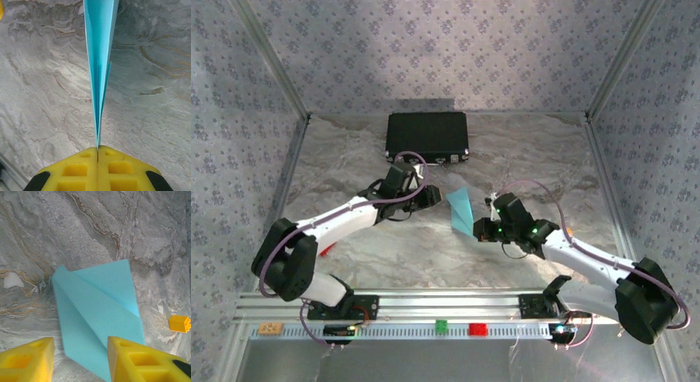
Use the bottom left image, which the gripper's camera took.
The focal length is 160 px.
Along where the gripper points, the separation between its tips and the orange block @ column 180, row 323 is 254 millimetres.
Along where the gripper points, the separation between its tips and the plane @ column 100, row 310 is 76 millimetres.
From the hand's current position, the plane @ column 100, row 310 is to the right.
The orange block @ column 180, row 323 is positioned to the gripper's right.
